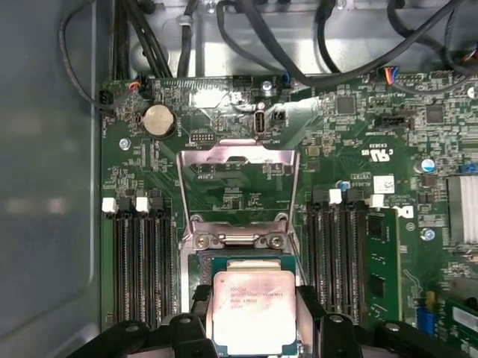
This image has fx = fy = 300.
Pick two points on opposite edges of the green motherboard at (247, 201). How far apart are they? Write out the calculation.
Physical size ≈ 20.7 cm
Endpoints: (120, 202), (447, 200)
Apparent size = √((447 − 120)² + (202 − 200)²) = 327 px
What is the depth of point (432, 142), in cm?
19.2
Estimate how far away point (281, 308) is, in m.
0.15
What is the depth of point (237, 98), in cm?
19.6
